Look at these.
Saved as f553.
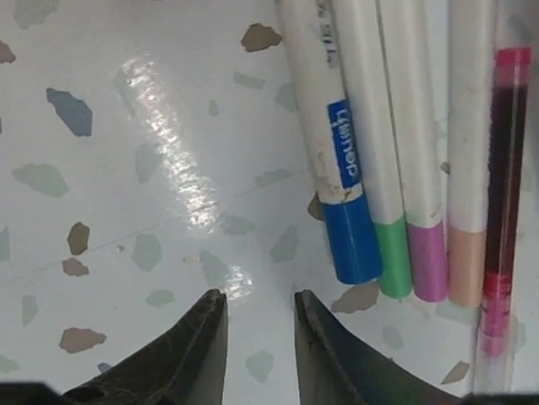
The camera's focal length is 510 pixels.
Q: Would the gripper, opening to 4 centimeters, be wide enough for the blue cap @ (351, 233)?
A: yes
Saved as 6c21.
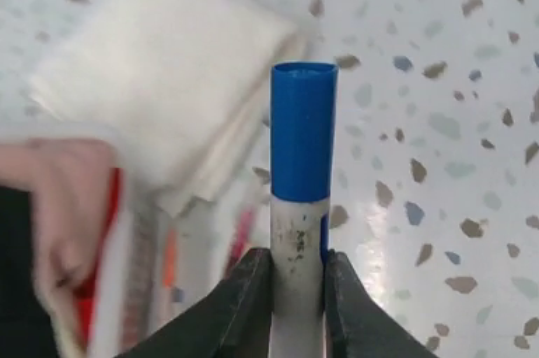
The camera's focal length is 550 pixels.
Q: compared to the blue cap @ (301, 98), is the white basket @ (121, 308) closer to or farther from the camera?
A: farther
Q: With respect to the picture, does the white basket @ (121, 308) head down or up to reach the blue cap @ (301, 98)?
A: up
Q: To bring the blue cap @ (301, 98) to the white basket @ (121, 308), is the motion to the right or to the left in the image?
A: left
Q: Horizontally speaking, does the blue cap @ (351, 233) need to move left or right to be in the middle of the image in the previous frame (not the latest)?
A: left
